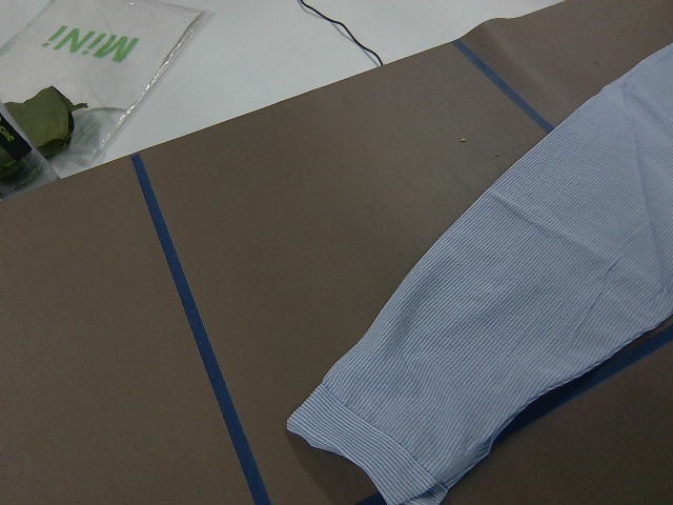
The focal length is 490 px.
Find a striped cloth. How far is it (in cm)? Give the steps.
Position in the image: (552, 273)
Opposite edges: (462, 216), (593, 366)
Apparent span = √((593 - 462)² + (366 - 216)²) = 199 px
True span ≈ 16.3 cm
Depth = focal length · true span / apparent span = 490 · 16.3 / 199 = 40.1 cm
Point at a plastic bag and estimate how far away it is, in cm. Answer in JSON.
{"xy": [103, 52], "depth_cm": 77.3}
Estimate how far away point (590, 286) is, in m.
0.413
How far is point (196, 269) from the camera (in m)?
0.435
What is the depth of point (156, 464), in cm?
34.9
